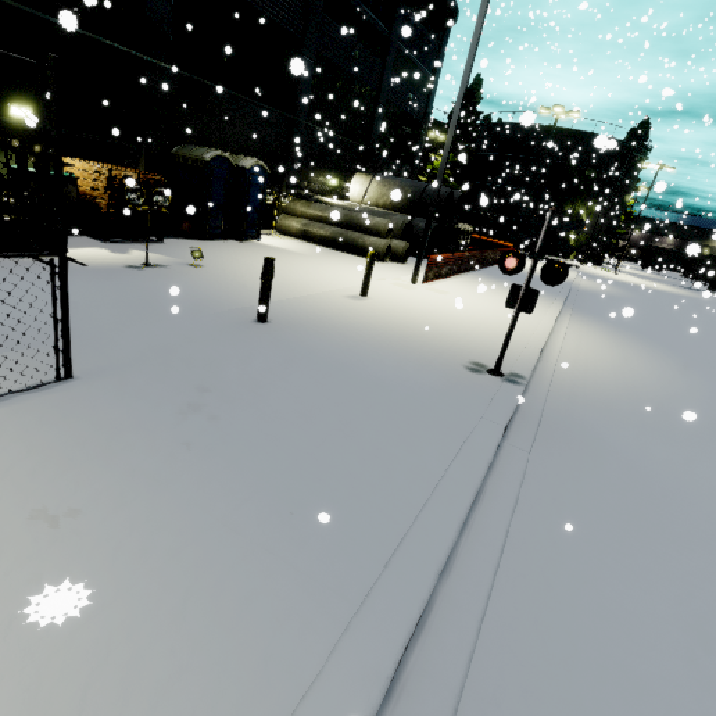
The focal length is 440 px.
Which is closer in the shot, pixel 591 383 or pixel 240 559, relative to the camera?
pixel 240 559

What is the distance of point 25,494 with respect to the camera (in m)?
3.21

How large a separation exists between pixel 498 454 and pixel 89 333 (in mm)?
6038

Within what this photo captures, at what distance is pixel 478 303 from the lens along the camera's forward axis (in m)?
14.4

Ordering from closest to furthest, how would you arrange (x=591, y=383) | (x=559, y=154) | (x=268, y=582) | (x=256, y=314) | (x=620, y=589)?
(x=268, y=582)
(x=620, y=589)
(x=256, y=314)
(x=591, y=383)
(x=559, y=154)

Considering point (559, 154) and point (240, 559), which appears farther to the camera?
point (559, 154)

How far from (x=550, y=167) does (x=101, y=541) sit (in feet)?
174

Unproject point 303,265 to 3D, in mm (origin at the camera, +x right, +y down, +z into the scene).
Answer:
(-1880, -3115, 15119)

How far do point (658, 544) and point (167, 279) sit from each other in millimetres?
9956

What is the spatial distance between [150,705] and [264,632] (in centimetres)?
68

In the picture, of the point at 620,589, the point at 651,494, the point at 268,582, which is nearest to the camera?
the point at 268,582

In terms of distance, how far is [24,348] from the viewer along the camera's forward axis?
5.62 meters

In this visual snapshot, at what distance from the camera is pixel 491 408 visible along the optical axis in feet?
21.4

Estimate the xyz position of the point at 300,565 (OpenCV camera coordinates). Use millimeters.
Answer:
(-419, 1501, 3154)

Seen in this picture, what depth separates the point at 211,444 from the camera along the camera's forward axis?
4288 millimetres

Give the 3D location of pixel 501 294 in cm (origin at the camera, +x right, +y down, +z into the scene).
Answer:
(539, -236, 1698)

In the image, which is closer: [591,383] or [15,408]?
[15,408]

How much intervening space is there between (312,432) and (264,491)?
1.17 meters

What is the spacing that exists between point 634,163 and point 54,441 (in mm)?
58210

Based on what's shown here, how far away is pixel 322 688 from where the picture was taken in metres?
2.37

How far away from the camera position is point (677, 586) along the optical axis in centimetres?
421

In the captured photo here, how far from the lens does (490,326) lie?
38.1ft

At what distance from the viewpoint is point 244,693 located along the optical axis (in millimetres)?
2299
